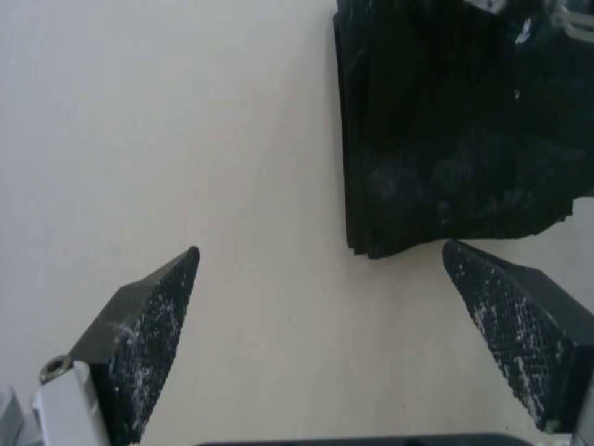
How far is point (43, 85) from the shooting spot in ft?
1.375

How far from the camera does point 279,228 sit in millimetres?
500

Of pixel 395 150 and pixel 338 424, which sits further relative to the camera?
pixel 338 424

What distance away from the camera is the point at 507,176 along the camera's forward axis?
1.321 ft

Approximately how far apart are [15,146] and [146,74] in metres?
0.198

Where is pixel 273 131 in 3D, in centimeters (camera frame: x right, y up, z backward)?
(-3.8, 11.3, -47.7)

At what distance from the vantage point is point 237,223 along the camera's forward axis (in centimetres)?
49.6

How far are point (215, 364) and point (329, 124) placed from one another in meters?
0.365

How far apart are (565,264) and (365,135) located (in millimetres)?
420

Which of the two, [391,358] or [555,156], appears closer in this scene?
[555,156]

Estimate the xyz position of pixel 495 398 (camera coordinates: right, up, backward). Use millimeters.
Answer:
(372, -242, -556)

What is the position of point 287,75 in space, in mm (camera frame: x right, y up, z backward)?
(-15, 176, -464)

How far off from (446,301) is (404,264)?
0.315 feet

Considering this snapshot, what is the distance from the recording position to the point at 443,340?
54.0 centimetres

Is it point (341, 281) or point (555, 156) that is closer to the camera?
point (555, 156)

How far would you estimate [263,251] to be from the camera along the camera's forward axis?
1.656 feet

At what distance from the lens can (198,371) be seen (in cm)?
52.9

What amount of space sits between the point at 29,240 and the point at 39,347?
0.473 feet

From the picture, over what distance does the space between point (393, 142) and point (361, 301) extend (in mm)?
218

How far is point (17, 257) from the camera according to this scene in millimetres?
450

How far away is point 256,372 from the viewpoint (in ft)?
1.750
